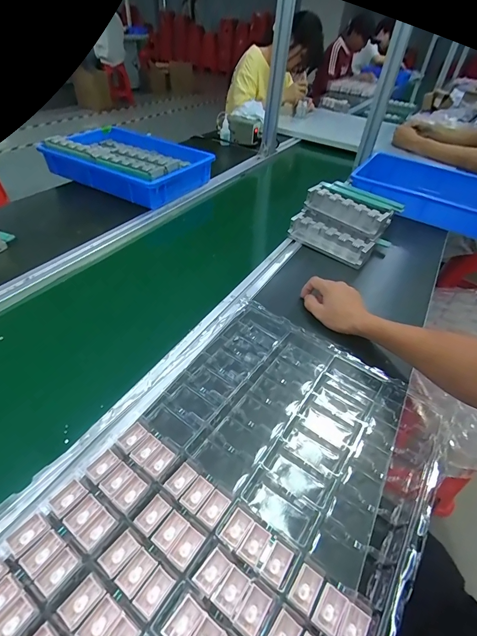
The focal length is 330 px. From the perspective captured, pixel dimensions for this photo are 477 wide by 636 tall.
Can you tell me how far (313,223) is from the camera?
76.5 centimetres

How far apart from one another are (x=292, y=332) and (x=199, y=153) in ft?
2.411

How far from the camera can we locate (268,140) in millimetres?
1230

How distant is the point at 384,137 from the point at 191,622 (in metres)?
1.828

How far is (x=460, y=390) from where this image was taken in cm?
41.3

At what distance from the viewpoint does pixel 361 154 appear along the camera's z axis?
3.673 ft

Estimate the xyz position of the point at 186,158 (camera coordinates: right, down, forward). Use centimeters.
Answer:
(-16.6, -50.6, 104.7)

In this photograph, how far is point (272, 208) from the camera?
1.381m

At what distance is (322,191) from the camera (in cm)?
79.8

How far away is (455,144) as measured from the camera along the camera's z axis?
1255mm

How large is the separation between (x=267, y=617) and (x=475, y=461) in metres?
0.545

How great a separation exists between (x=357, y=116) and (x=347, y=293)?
5.882 ft

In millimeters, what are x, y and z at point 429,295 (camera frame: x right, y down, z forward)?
(524, -62, 904)

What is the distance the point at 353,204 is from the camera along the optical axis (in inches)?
29.62

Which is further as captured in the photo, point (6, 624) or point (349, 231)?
point (349, 231)

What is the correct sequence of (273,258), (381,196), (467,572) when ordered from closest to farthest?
(273,258), (381,196), (467,572)

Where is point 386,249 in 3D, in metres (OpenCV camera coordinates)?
(0.359, -0.166, 0.799)

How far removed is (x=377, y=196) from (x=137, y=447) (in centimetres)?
85.4

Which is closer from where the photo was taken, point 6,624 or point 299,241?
point 6,624

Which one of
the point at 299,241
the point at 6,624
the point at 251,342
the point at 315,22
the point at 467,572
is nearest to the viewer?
the point at 6,624

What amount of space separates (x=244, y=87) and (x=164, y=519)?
1.895 m

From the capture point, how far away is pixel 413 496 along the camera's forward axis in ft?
1.218

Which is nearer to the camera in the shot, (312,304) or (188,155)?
(312,304)
